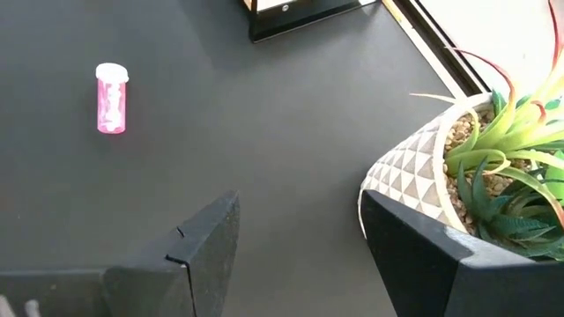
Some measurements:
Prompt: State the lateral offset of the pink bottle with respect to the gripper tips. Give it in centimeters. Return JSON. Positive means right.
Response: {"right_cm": -16.9}

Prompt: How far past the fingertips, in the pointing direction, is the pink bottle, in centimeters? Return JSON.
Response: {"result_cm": 17.3}

